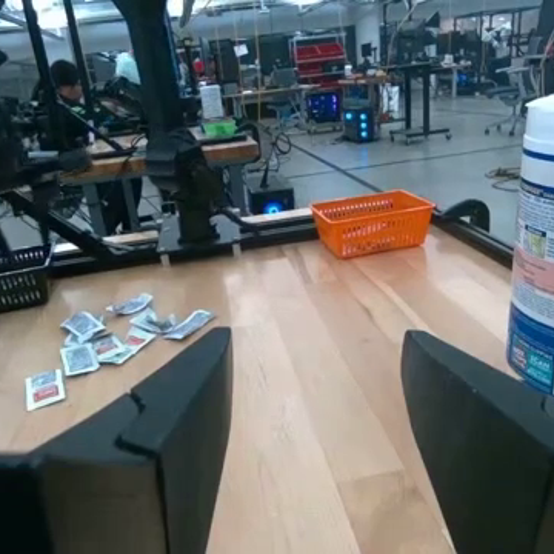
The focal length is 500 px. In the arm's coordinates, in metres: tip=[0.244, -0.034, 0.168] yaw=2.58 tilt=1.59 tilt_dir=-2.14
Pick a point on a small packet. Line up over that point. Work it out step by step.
Small packet: at (45, 385)
Spot straight below the gripper: below the image
Error right in the image ≈ -0.232 m
Error up in the image ≈ 0.303 m
Image right, in the arm's axes = (cos(yaw), sin(yaw)) = (cos(2.58), sin(2.58)) = (-0.846, 0.533)
Image up, in the arm's axes = (-sin(yaw), cos(yaw)) = (-0.533, -0.846)
Move = error right × image right + error up × image up = -0.232 × (-0.846, 0.533) + 0.303 × (-0.533, -0.846) = (0.035, -0.380) m
New position = tip + move = (0.244, -0.034) + (0.035, -0.380) = (0.279, -0.414) m
Length of the move = √(0.035² + (-0.380)²) = 0.382 m
Already lined up (within 0.02 m)? 0.382 ≥ 0.02, so no
